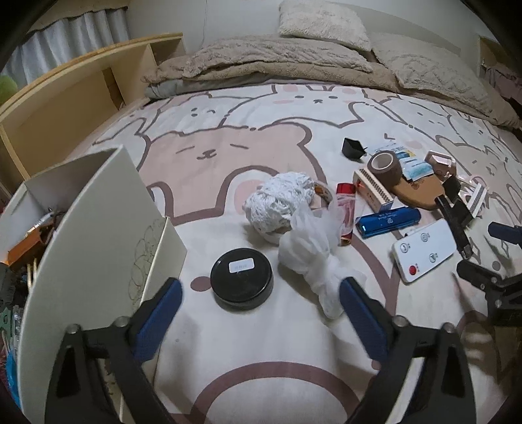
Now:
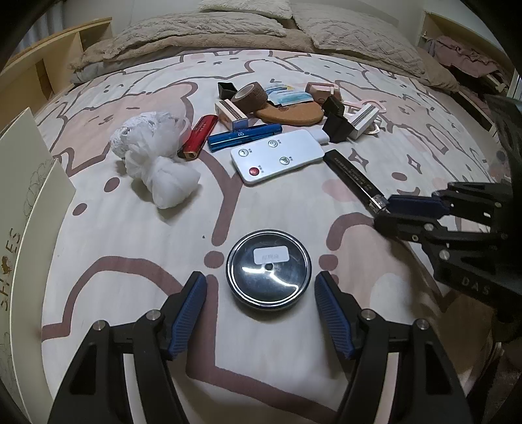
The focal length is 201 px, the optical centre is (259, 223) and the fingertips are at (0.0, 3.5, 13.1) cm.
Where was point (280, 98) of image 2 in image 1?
[410, 171]
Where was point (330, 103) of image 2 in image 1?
[452, 182]
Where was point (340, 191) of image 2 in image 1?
[464, 288]
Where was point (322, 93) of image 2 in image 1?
[440, 166]
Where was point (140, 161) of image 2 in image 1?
[308, 259]
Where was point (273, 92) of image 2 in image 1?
[401, 161]
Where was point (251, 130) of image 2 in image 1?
[396, 215]
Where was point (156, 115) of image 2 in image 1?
[300, 181]
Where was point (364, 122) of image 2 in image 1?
[478, 207]
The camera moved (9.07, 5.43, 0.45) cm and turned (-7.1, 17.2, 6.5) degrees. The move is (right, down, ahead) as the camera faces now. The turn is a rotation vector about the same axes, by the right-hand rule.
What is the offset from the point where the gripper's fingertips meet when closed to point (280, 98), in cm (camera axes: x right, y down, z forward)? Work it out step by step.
In image 1: (410, 171)
Lens distortion: too large to triangulate
Depth ≈ 23.0 cm
Right of the camera ≈ 2.8 cm
Down from the camera ≈ -16.7 cm
Offset = (right, down, depth) − fingertips = (2.8, -16.7, 23.0) − (0.0, 3.5, 13.1) = (2.8, -20.2, 9.9) cm
Between the fingers? no
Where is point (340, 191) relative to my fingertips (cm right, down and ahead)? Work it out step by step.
In image 1: (464, 288)
Lens distortion: too large to triangulate
Depth ≈ 16.1 cm
Right of the camera ≈ 7.0 cm
Down from the camera ≈ -2.8 cm
Offset = (right, down, depth) − fingertips = (7.0, -2.8, 16.1) − (0.0, 3.5, 13.1) = (7.0, -6.3, 3.0) cm
Between the fingers? no
